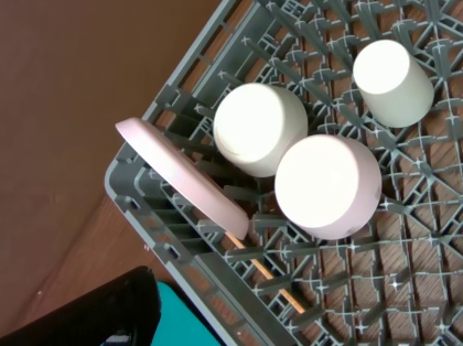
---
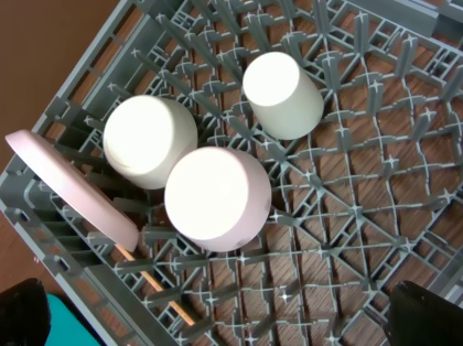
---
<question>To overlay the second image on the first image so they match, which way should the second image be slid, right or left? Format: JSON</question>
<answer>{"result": "right"}</answer>
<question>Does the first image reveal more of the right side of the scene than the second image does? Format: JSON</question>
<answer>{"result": "no"}</answer>
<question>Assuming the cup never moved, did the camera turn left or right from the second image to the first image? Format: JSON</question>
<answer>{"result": "left"}</answer>
